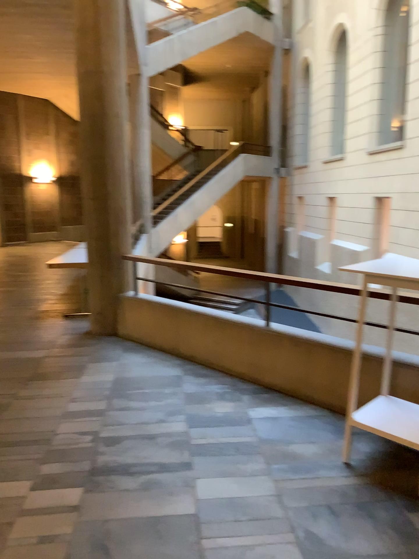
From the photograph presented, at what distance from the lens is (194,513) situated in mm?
2303

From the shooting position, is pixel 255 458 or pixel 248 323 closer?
pixel 255 458

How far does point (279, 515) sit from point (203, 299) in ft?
8.31

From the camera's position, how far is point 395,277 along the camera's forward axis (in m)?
2.42

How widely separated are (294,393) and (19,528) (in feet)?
7.05

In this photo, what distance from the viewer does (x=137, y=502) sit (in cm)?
239

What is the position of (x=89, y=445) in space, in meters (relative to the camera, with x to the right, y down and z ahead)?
(-0.75, 1.09, 2.93)

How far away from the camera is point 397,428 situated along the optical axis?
102 inches

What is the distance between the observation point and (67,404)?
3510 millimetres

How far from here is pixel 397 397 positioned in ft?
10.0

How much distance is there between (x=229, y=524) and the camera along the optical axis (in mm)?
2232

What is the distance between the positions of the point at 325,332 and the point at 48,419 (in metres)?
2.12

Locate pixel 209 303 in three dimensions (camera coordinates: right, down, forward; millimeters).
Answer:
(9, 293, 4508)

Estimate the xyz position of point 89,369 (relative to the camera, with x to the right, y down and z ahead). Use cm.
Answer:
(-108, 87, 421)

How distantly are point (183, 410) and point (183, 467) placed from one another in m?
0.72

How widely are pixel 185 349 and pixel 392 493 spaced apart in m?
2.34

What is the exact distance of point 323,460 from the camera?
109 inches

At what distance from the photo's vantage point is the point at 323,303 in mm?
3541

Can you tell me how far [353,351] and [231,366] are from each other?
1.55 meters
